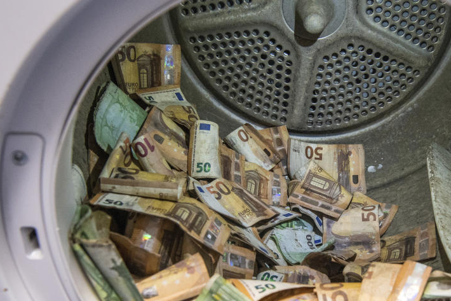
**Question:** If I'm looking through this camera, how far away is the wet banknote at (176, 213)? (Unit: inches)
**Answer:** 30.9 in.

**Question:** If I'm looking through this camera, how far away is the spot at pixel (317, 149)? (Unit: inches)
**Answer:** 40.0 in.

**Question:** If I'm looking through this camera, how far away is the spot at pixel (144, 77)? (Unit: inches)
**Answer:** 37.3 in.

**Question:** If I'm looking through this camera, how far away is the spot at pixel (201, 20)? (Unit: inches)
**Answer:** 35.9 in.

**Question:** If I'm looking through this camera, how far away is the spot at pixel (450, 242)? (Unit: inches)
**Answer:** 33.3 in.

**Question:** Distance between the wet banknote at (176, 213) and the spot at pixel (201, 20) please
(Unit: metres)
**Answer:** 0.250 m.

